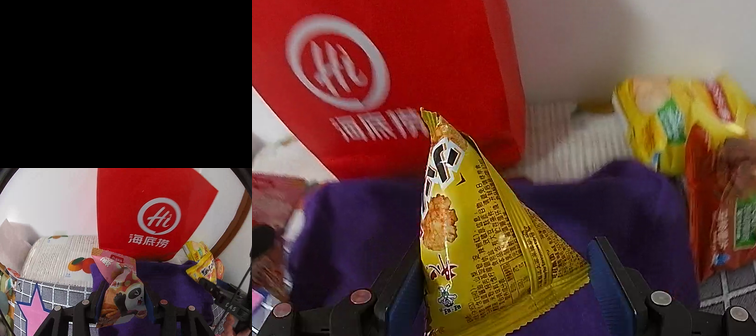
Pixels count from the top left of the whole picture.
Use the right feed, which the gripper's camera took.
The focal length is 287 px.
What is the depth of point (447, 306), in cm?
8.4
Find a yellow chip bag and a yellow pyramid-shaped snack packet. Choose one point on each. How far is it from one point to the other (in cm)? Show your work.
Yellow chip bag: at (678, 120), depth ≈ 21.9 cm
Yellow pyramid-shaped snack packet: at (487, 237), depth ≈ 9.0 cm
Difference across the image ≈ 16.6 cm
Depth difference = 21.9 − 9.0 = 12.9 cm
Straight-line distance = √(difference across the image² + depth difference²) = √(16.6² + 12.9²) = 21.0 cm
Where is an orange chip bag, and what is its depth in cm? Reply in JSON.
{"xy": [755, 204], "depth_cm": 16.2}
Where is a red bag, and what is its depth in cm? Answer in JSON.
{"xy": [375, 36], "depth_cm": 14.6}
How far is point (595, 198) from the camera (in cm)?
21.7
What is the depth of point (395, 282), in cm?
7.6
